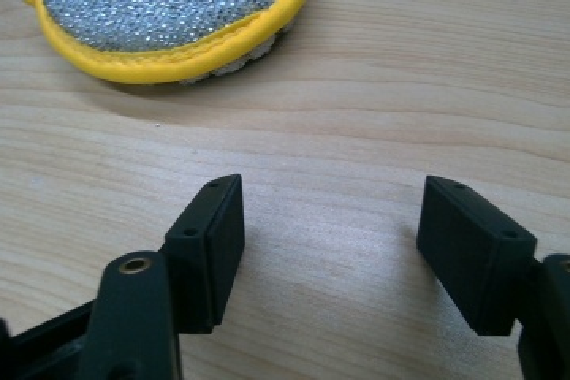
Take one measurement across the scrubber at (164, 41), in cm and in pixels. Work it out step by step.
True span ≈ 8.6 cm
Edge pixels: (49, 41), (273, 41)
Span in pixels = 273 − 49 = 224 px
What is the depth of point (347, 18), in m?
0.162
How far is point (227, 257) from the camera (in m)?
0.077
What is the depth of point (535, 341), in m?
0.063
